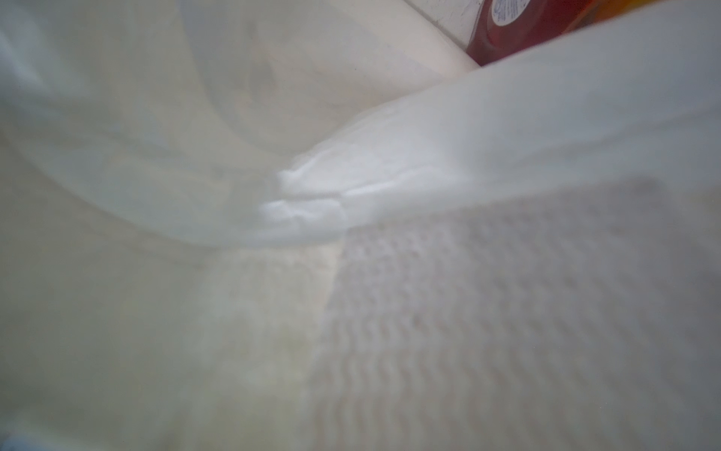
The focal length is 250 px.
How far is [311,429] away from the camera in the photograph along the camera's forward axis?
0.100 meters

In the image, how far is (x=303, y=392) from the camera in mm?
101

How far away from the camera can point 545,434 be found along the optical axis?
0.071m

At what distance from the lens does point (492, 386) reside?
80mm

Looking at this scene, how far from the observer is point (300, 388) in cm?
8.1

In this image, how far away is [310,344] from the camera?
0.104 meters

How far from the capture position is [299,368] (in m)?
0.079

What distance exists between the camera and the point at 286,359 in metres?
0.104
